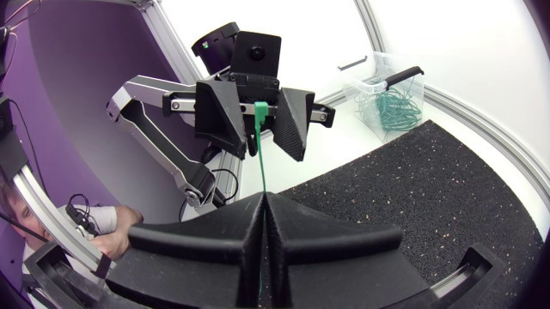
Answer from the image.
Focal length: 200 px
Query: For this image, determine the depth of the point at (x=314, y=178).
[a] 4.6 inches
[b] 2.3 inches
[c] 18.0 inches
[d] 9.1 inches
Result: c
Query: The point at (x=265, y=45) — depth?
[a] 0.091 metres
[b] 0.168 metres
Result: b
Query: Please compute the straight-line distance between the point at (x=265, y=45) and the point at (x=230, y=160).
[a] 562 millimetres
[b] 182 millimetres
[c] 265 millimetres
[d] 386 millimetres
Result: a
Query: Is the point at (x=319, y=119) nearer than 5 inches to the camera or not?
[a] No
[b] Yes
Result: a
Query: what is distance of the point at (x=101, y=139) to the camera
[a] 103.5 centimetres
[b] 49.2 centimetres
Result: a
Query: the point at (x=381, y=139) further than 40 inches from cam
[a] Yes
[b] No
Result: b
